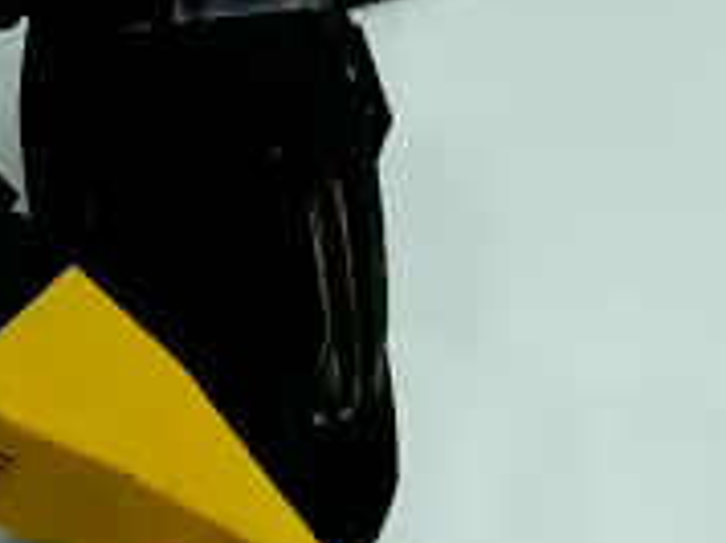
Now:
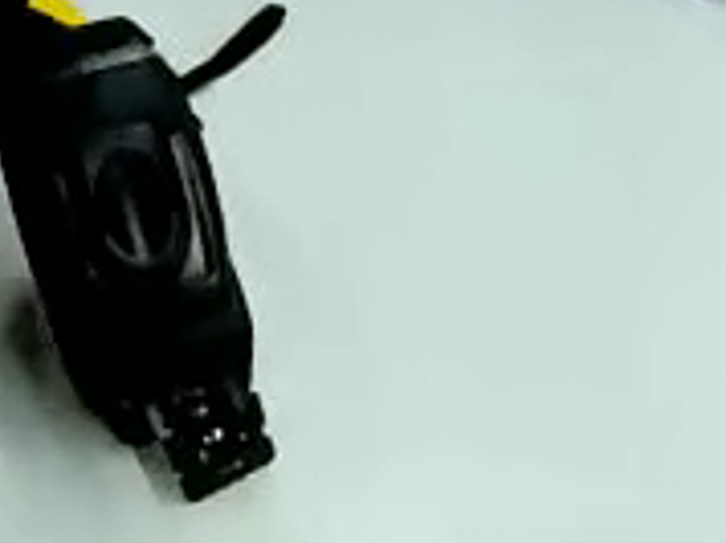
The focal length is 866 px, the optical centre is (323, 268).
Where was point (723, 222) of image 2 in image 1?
out of view
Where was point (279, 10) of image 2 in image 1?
out of view
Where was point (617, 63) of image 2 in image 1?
out of view
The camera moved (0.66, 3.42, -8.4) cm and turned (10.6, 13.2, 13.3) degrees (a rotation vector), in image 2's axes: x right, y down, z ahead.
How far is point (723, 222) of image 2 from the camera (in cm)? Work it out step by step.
Same point in image 1: out of view, so can't triangulate
Estimated depth ≈ 26.1 cm
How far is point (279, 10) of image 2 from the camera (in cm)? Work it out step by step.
Same point in image 1: out of view, so can't triangulate
Estimated depth ≈ 38.5 cm
